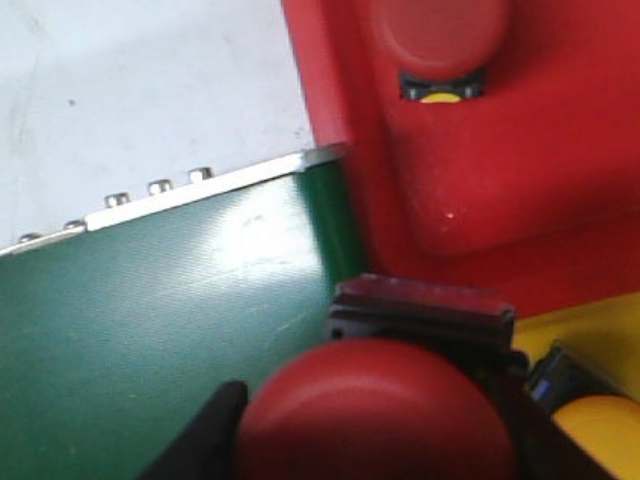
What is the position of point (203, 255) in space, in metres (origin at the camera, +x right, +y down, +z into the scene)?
(-0.035, 0.005, 0.225)

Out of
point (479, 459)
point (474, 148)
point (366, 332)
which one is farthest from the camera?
point (474, 148)

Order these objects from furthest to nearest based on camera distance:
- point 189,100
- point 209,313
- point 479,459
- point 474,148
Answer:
point 189,100, point 474,148, point 209,313, point 479,459

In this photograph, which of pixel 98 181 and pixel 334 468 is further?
pixel 98 181

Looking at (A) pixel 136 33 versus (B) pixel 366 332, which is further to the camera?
(A) pixel 136 33

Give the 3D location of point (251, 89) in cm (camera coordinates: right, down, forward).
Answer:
(-2.7, -5.9, 29.2)

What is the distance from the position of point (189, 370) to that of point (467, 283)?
0.318 feet

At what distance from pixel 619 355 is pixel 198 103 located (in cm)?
18.8

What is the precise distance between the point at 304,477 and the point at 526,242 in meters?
0.200

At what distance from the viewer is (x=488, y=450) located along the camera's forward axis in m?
0.089

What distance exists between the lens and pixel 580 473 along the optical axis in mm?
83

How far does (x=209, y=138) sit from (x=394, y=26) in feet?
0.367

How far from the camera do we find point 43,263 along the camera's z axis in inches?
9.18

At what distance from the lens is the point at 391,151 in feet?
0.919

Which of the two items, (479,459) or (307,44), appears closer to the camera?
(479,459)

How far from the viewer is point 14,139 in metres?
0.309

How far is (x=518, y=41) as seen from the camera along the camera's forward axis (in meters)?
0.272

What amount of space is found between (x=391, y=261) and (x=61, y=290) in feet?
0.349

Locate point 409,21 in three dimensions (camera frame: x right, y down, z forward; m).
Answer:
(0.025, -0.061, 0.206)

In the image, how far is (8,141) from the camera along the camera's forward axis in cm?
30.9

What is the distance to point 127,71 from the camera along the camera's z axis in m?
0.299

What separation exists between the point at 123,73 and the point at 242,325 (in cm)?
13.0

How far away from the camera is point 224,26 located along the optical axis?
292 mm
